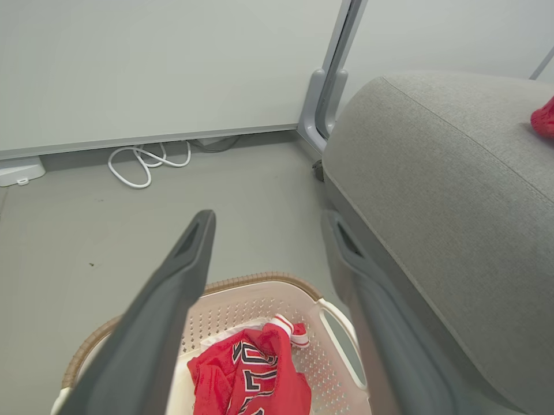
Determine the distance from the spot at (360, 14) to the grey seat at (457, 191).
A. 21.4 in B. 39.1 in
A. 21.4 in
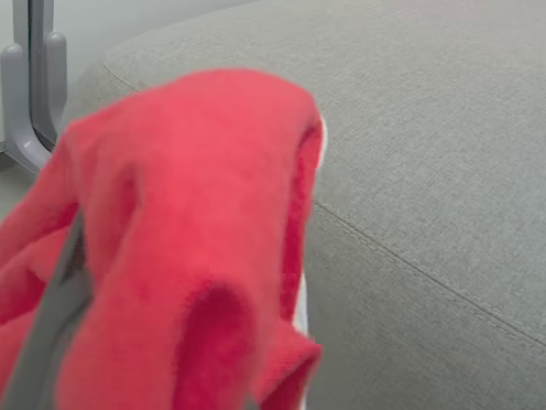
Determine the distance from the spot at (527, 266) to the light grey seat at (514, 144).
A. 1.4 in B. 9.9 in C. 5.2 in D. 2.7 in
C. 5.2 in
